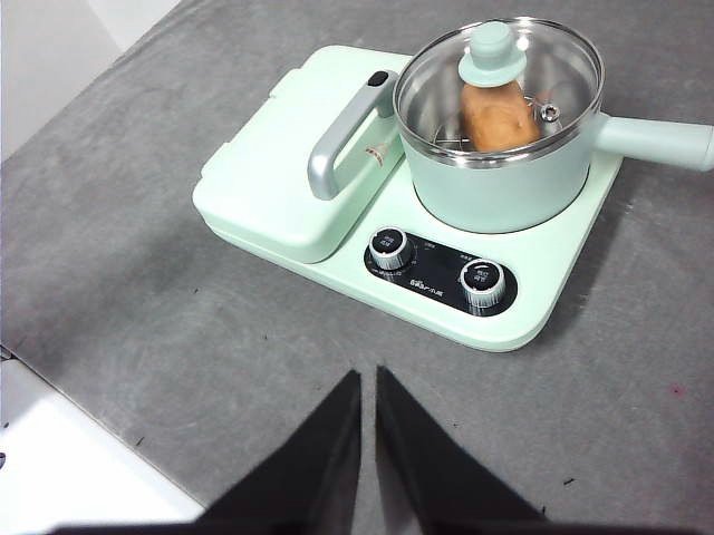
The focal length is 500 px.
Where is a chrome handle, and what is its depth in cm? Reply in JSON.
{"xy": [340, 138], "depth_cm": 42.7}
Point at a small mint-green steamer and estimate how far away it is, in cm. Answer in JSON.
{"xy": [501, 184], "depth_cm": 36.8}
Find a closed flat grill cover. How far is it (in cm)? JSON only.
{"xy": [290, 168], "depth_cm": 47.4}
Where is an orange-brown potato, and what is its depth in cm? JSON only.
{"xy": [499, 118], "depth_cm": 38.0}
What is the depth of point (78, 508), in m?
0.438
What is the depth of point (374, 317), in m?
0.467
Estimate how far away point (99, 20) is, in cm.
145.9
